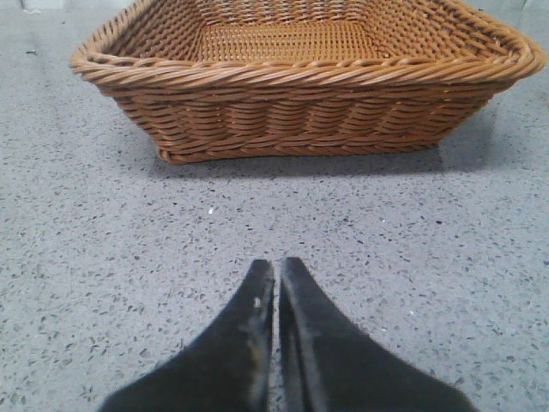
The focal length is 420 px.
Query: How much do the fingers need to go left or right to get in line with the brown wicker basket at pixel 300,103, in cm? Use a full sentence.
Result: The side-to-side move that centers the gripper on the brown wicker basket at pixel 300,103 is 1.5 centimetres right.
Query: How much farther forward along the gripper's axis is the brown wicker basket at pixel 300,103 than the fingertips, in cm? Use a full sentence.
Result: Only counting the approach direction, the brown wicker basket at pixel 300,103 is forward of the fingertip plane by 11.9 centimetres.
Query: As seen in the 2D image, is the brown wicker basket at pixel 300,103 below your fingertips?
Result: No.
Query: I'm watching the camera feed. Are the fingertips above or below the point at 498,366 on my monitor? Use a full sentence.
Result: The fingertips appear above the point at 498,366 in the image.
